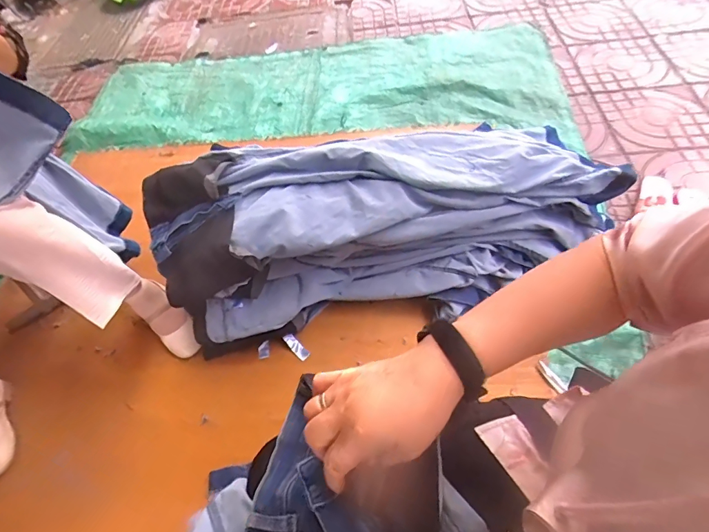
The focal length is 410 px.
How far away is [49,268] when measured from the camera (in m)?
0.72

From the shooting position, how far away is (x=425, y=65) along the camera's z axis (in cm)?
145.2

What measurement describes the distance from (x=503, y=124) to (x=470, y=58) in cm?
33.4

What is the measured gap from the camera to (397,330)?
967mm

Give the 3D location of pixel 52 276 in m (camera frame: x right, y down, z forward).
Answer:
(-0.539, 0.019, 0.728)

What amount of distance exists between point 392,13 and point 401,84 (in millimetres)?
397

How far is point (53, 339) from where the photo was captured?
105.6 centimetres

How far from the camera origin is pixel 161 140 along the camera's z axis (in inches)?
57.47

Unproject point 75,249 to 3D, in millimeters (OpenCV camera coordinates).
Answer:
(-520, -30, 760)

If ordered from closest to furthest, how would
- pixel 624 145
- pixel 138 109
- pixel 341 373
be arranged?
pixel 341 373, pixel 624 145, pixel 138 109

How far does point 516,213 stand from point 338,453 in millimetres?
706

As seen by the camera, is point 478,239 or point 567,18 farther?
point 567,18

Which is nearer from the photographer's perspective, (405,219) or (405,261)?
(405,219)

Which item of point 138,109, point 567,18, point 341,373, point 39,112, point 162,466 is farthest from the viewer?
point 138,109

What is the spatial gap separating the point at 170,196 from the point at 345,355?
52.4 cm

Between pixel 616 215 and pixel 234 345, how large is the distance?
3.319 ft

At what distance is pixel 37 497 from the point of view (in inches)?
33.81

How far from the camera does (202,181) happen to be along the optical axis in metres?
0.79

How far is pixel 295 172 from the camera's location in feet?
2.77

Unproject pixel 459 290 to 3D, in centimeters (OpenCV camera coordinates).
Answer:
(23.8, 5.5, 92.2)

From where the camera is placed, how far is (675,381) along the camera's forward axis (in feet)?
0.71

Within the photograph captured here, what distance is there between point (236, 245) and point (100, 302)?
0.30 metres

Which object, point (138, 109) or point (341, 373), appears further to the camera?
point (138, 109)
